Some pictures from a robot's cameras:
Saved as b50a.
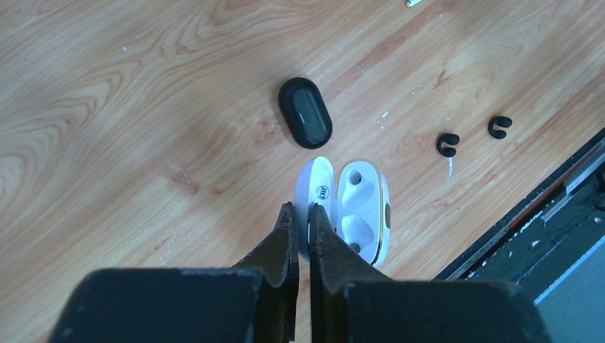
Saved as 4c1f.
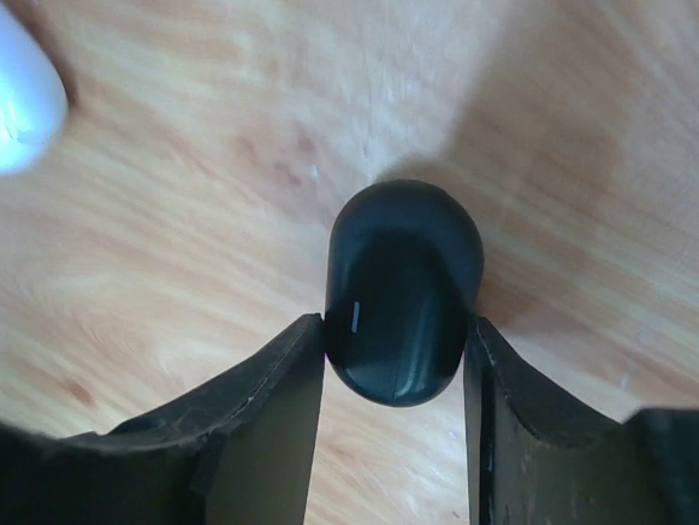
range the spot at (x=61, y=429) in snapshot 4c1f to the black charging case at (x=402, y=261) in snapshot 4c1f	0.232 metres
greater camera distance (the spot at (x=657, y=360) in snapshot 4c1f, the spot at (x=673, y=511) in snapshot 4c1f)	the spot at (x=657, y=360) in snapshot 4c1f
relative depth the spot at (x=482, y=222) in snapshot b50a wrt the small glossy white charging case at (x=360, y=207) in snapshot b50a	0.242 metres
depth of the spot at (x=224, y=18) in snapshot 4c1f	0.134 metres
